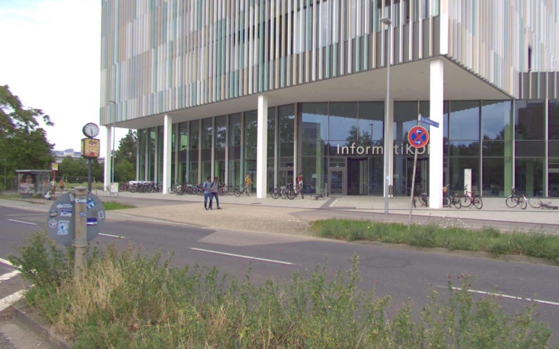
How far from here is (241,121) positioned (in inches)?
1560

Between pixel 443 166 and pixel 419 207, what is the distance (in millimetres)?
2616

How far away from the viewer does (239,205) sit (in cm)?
2597

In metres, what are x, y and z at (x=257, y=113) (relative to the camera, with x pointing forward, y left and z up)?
(37.98, 1.99, 5.57)

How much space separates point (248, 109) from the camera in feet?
125

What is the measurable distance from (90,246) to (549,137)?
1316 inches

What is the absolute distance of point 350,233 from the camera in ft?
36.9

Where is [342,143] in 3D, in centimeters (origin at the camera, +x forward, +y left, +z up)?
(3375, -536, 252)

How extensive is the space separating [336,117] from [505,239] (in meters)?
33.1

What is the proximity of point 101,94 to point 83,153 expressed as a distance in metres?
28.0

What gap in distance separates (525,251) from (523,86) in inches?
1097

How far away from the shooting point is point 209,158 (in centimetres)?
4407

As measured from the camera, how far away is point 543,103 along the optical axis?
30.7m

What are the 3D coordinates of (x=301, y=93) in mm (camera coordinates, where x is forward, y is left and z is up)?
(30936, -1747, 6068)

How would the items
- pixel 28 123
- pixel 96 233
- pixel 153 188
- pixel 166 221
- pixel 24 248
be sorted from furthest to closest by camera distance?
pixel 28 123 → pixel 153 188 → pixel 166 221 → pixel 96 233 → pixel 24 248

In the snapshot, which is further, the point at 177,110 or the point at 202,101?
the point at 177,110

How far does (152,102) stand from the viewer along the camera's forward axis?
43053mm

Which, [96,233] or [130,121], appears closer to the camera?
[96,233]

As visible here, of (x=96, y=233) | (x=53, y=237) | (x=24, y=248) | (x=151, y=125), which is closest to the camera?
(x=24, y=248)

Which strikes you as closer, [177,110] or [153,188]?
[177,110]

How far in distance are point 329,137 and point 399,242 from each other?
24.5m

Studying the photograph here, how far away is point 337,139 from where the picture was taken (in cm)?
3409

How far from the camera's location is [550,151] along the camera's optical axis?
30.4 meters
